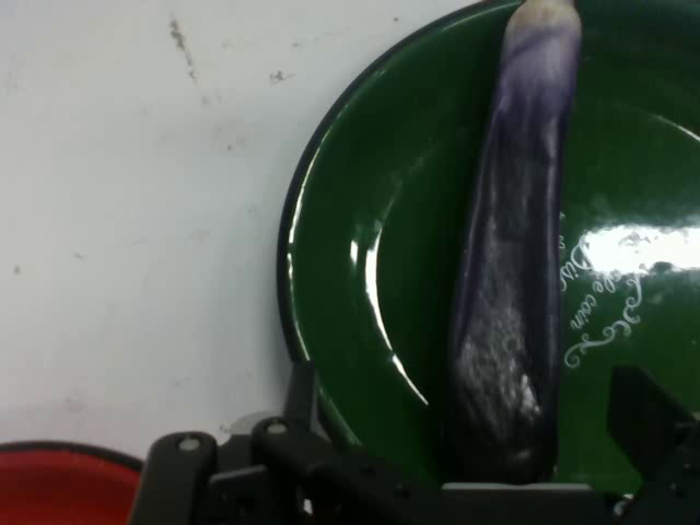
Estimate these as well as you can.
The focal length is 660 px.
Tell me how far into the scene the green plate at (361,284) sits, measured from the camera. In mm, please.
265 mm
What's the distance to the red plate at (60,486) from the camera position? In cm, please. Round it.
25 cm
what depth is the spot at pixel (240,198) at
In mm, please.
295 mm
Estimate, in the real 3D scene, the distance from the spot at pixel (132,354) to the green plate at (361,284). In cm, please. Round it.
10 cm
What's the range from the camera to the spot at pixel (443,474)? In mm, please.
238 mm
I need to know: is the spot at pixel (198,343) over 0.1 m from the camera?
Yes
